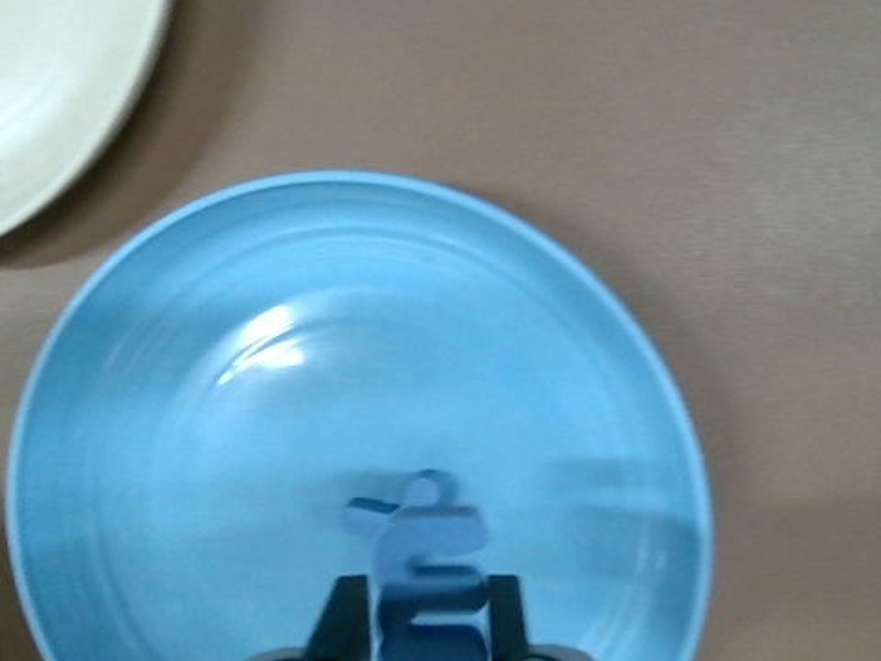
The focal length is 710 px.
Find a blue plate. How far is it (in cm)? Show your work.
Position in the image: (309, 340)
Edge pixels: (14, 445), (689, 422)
Size in pixels = √((689 − 14)² + (445 − 422)²) = 675 px
Real size ≈ 18.8 cm
Depth = focal length × real size ÷ size in pixels = 710 × 18.8 ÷ 675 = 19.8 cm
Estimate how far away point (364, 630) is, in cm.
14.7
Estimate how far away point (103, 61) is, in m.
0.21
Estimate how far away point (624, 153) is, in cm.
19.9
